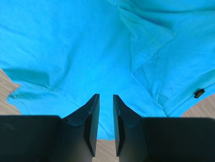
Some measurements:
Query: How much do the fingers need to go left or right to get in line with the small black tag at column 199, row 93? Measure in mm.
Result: Close to 163 mm right.
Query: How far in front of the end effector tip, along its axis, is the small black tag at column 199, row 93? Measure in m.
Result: 0.047 m or so.
